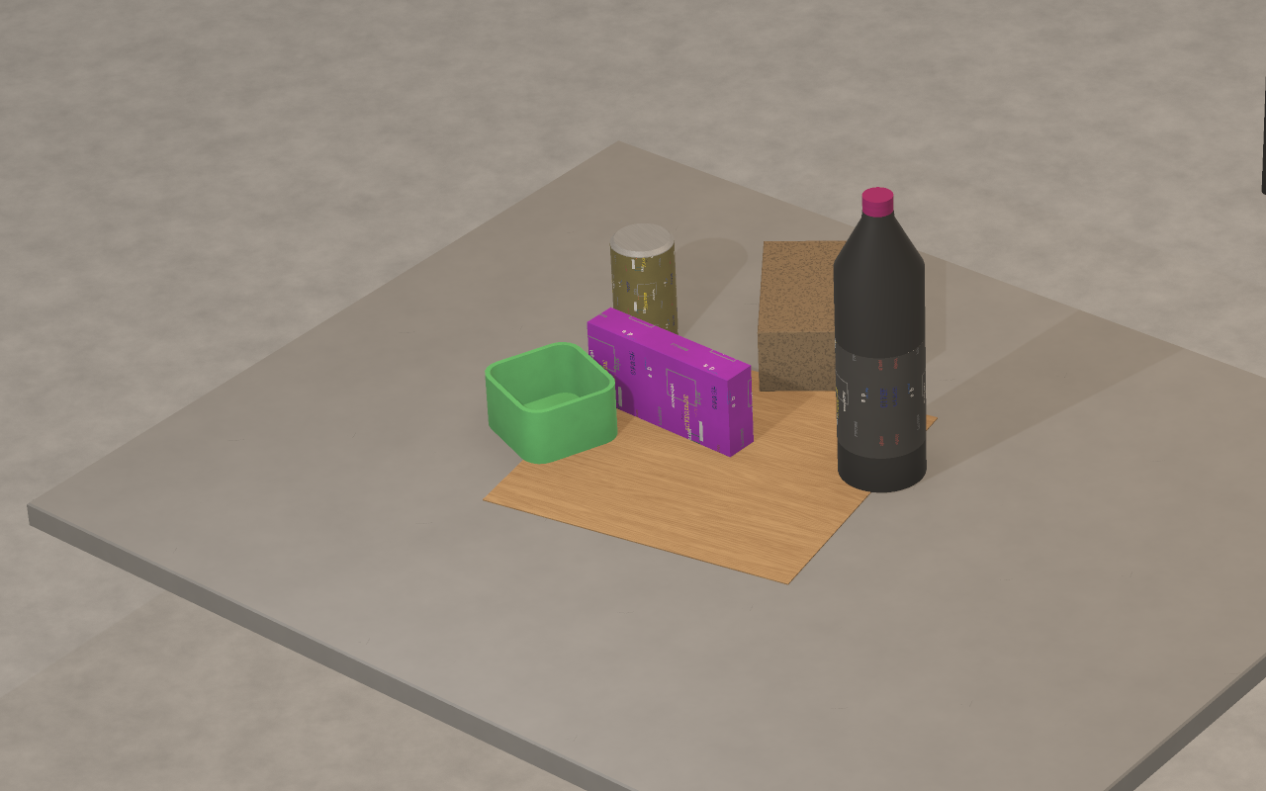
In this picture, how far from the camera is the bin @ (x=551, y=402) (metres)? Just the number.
4.52
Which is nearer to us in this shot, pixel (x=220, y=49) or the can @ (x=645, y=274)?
can @ (x=645, y=274)
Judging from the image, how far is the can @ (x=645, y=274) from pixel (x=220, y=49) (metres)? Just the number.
2.35
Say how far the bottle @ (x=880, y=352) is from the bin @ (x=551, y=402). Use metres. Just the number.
0.41
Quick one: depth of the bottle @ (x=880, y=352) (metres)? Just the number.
4.27
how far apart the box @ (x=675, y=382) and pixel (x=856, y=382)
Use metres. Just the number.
0.22
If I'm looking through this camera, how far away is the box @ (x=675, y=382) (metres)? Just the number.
4.43
